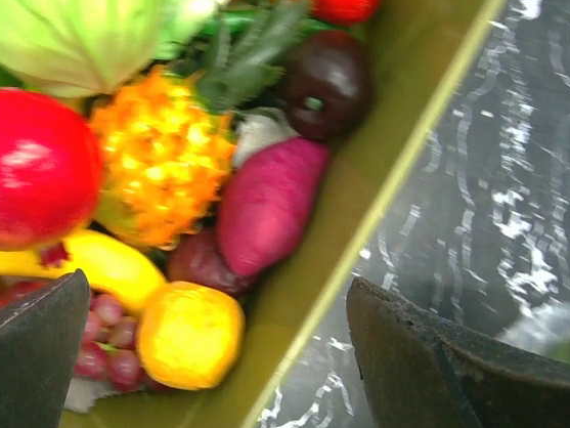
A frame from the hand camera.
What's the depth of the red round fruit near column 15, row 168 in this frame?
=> Approx. 16.0 centimetres
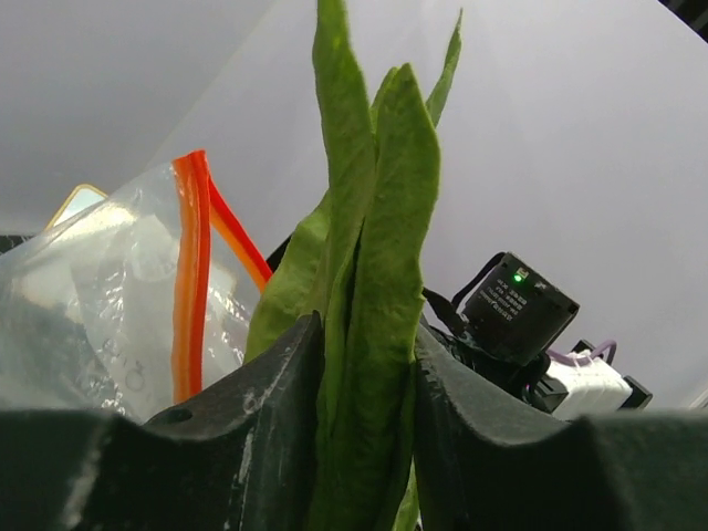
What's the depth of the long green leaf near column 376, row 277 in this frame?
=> Approx. 11.5 centimetres
